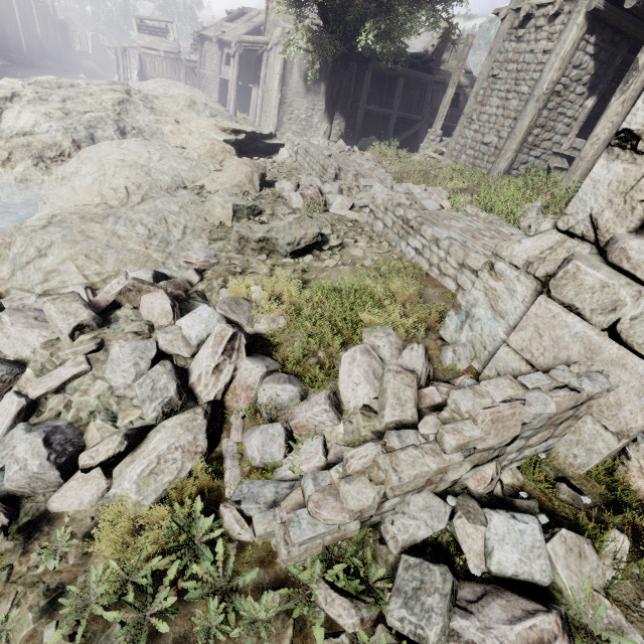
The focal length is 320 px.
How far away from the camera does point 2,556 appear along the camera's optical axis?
83.7 inches

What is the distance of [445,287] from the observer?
4.26m

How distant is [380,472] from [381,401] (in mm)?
815

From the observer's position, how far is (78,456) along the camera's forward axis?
2.51m

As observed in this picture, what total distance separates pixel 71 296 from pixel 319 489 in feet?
11.2

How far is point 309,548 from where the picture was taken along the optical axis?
161 cm

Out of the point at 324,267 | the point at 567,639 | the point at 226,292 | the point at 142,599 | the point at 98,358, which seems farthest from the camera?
the point at 324,267

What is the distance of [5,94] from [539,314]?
13424 millimetres

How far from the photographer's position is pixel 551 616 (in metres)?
1.37

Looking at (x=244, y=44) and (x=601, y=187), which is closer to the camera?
(x=601, y=187)

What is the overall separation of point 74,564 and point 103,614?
0.57m

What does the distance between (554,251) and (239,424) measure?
2910mm

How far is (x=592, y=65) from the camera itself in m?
9.16

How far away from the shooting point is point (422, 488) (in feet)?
6.08

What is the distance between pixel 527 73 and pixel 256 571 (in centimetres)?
1348

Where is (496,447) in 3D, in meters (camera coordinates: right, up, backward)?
(1.03, -0.74, -1.89)

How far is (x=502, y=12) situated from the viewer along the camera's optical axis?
10250 mm

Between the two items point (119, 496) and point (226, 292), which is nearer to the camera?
point (119, 496)

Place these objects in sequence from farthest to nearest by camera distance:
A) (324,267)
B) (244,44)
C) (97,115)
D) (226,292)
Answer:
(244,44), (97,115), (324,267), (226,292)

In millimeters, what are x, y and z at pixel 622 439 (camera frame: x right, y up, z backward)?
(1846, -721, -1979)

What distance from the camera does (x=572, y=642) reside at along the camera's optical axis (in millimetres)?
1390

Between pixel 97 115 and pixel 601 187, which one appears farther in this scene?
pixel 97 115

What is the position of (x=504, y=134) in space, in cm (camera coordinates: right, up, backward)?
(583, 599, -1028)
